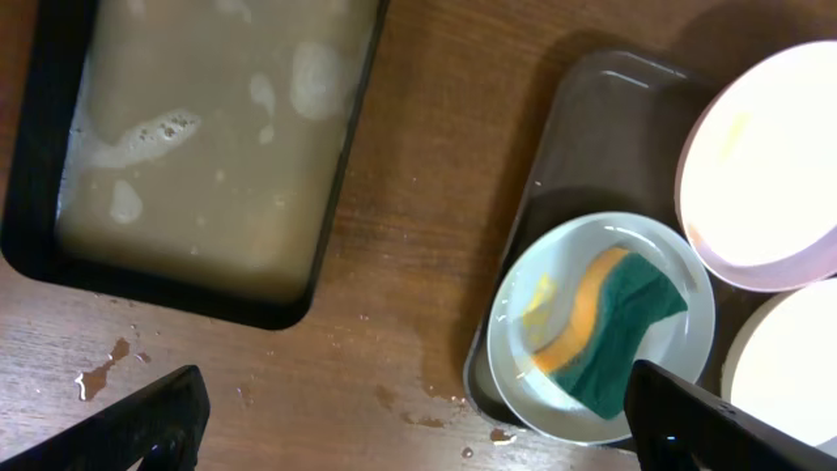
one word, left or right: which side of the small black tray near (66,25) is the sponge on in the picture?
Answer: Right
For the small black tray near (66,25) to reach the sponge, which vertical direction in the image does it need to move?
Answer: Down
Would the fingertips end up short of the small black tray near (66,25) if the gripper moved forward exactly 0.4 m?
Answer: No
